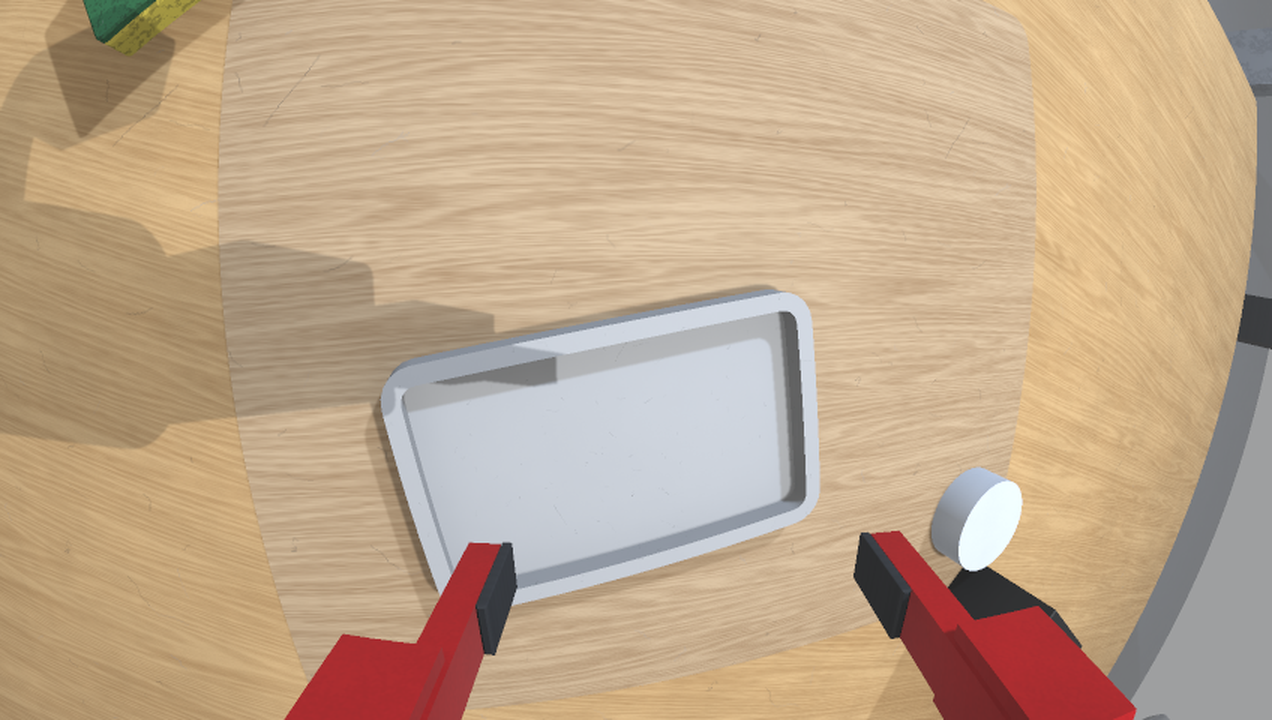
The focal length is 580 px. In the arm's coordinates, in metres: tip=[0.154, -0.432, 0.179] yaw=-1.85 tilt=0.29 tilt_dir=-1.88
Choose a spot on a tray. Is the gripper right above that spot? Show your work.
Tray: at (612, 440)
Where the gripper would land: (580, 409)
Gap right in the picture ~ 0.012 m
Gap up in the picture ~ -0.014 m
Picture right, in the arm's axes = (cos(yaw), sin(yaw)) = (cos(-1.85), sin(-1.85)) = (-0.276, -0.961)
Picture up, in the arm's axes = (-sin(yaw), cos(yaw)) = (0.961, -0.276)
Move = gap right * picture right + gap up * picture up = 0.012 * (-0.276, -0.961) + (-0.014) * (0.961, -0.276) = (-0.017, -0.008) m
New position = tip + move = (0.154, -0.432) + (-0.017, -0.008) = (0.137, -0.440) m
Length of the move = sqrt((-0.017)**2 + (-0.008)**2) = 0.019 m
Lined up (within 0.02 m)? 0.019 < 0.02, so yes
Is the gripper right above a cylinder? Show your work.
Cylinder: at (977, 518)
Where the gripper would land: (580, 409)
Gap right in the picture ~ 0.216 m
Gap up in the picture ~ -0.083 m
Picture right, in the arm's axes = (cos(yaw), sin(yaw)) = (cos(-1.85), sin(-1.85)) = (-0.276, -0.961)
Picture up, in the arm's axes = (-sin(yaw), cos(yaw)) = (0.961, -0.276)
Move = gap right * picture right + gap up * picture up = 0.216 * (-0.276, -0.961) + (-0.083) * (0.961, -0.276) = (-0.139, -0.185) m
New position = tip + move = (0.154, -0.432) + (-0.139, -0.185) = (0.015, -0.617) m
Length of the move = sqrt((-0.139)**2 + (-0.185)**2) = 0.231 m
Lined up (within 0.02 m)? 0.231 >= 0.02, so no
